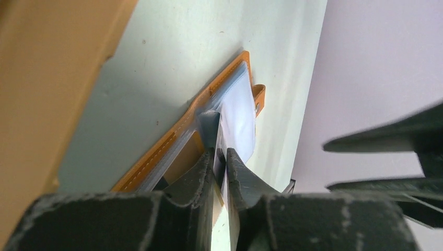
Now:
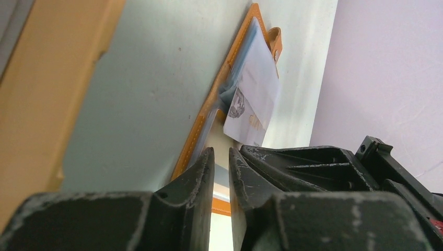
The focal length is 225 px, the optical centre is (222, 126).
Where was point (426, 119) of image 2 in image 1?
hidden
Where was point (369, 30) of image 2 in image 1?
[356, 36]
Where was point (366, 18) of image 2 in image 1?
[354, 23]
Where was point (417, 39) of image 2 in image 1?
[402, 46]
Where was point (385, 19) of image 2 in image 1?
[372, 25]
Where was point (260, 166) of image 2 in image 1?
hidden
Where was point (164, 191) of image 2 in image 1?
on the gripper
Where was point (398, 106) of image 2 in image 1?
[384, 113]
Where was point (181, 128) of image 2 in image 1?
[146, 135]
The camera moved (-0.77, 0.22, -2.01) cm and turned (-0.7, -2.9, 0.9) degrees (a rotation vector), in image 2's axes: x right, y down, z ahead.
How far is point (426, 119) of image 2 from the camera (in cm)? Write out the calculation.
Same point in image 1: hidden, so can't triangulate
Depth by eye ~ 50.4 cm
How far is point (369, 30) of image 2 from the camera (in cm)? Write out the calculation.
Same point in image 1: (356, 36)
Lens distortion: small
Without the rotation = (356, 36) rotated by (0.7, 2.9, -0.9) degrees = (371, 28)
Parallax in x = 371 - 369 = 2 px, too small to triangulate
Depth by eye ~ 55.0 cm
